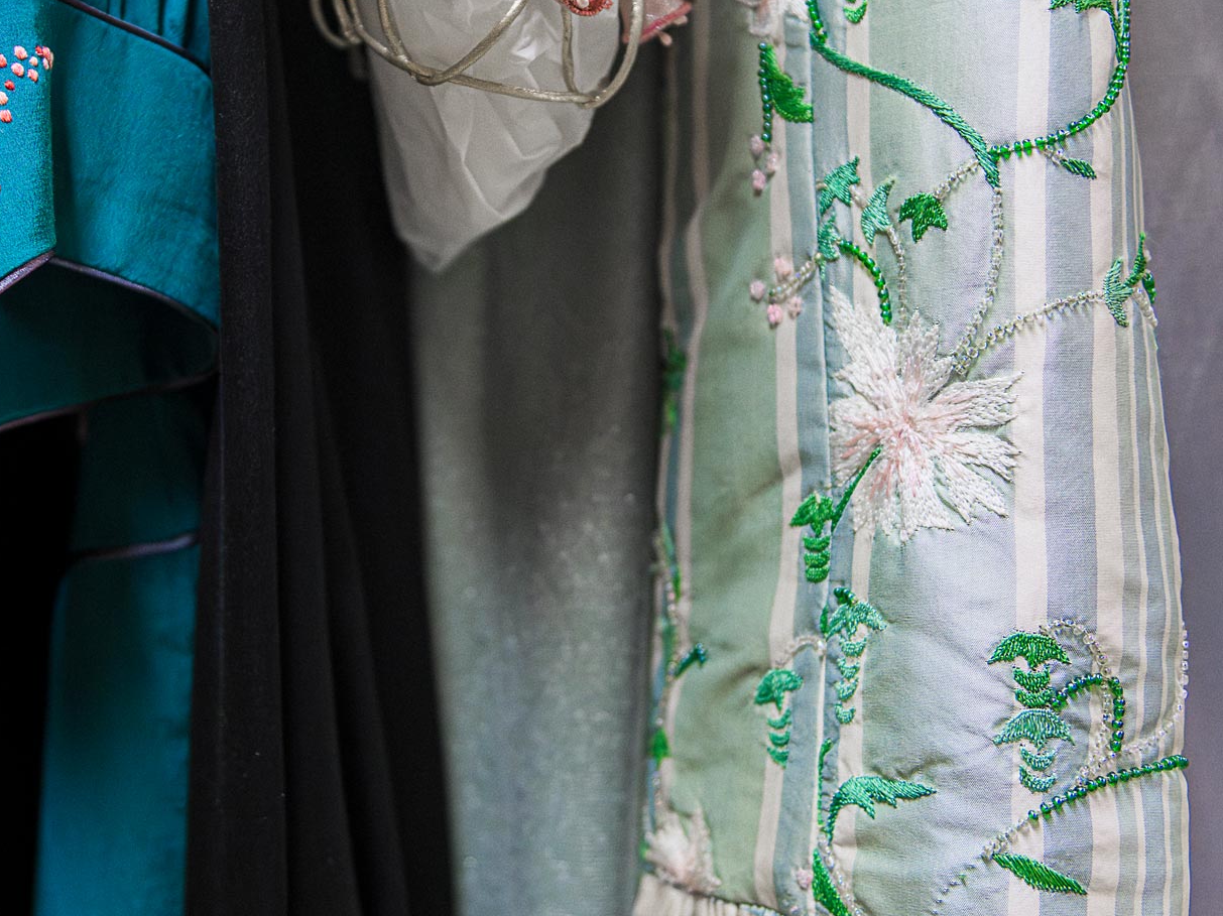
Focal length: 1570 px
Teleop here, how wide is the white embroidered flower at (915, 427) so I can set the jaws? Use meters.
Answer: 0.06 m.
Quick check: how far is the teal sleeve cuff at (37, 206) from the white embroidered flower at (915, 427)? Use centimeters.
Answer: 24 cm.
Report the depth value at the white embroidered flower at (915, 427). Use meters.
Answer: 0.43 m.
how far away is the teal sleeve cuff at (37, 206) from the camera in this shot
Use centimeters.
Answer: 39 cm.
